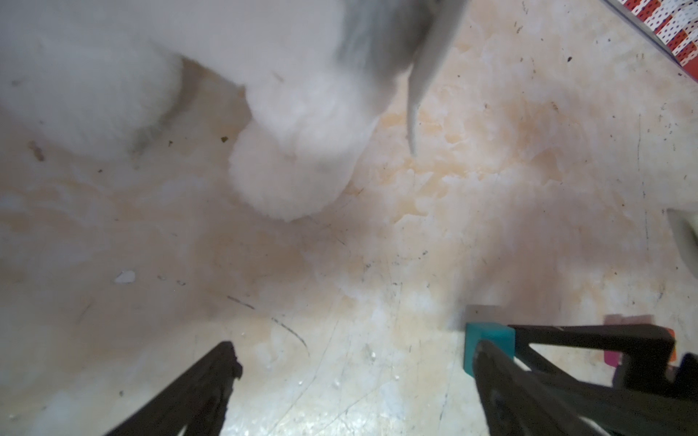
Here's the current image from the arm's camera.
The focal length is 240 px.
> Compute the depth of the spot at column 267, row 297 in camera coordinates.
(A) 25.1 cm
(B) 12.5 cm
(B)
> What's the camera's distance to the spot at column 163, row 93?
(A) 9.8 cm
(B) 6.1 cm
(C) 15.7 cm
(A)
> Between the spot at column 427, row 415 and the spot at column 116, row 183, which is nearer the lens?
(A) the spot at column 116, row 183
(B) the spot at column 427, row 415
(A)
> Please report the distance between the lens and the spot at column 499, row 105.
(A) 19.6 cm
(B) 35.4 cm
(A)
> Quick one: depth of the spot at column 239, row 288?
(A) 45.3 cm
(B) 12.0 cm
(C) 23.4 cm
(B)
> From where this photo was taken, how far away is the spot at column 203, row 397?
(A) 7.7 cm
(B) 3.5 cm
(C) 1.6 cm
(A)
> need distance the spot at column 203, row 397 to the spot at column 116, row 183
(A) 19.0 cm
(B) 9.2 cm
(B)
